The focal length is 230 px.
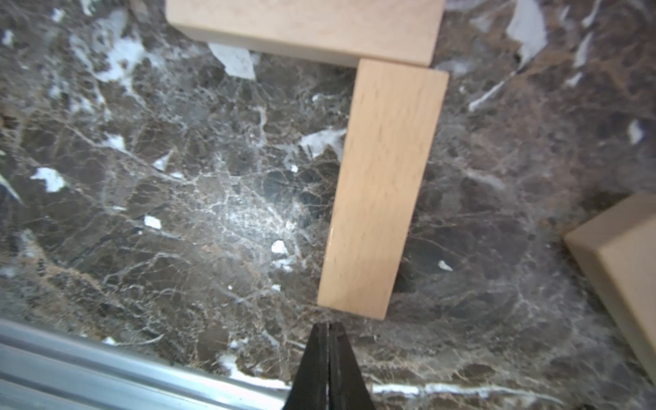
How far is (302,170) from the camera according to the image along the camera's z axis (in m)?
0.10

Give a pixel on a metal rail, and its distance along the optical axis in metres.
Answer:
(106,368), 0.141 metres

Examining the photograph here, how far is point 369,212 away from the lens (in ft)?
0.28

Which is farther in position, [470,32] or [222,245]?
[222,245]

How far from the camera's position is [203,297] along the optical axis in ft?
0.40

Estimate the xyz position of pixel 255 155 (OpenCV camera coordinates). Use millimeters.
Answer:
(-31, -20, 101)

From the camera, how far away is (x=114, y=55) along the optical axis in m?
0.10

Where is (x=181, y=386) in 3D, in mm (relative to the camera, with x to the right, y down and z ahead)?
(-86, 101, 137)

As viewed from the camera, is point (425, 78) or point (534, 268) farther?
point (534, 268)

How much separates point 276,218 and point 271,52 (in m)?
0.06

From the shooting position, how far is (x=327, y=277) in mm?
95

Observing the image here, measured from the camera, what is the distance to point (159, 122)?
102 millimetres

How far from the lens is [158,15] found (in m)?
0.09

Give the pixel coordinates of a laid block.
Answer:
[376, 191]

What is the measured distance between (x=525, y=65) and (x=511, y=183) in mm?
40

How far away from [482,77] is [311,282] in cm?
10.7

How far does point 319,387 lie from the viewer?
62 mm

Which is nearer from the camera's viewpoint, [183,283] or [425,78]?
[425,78]

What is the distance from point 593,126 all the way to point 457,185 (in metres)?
0.05
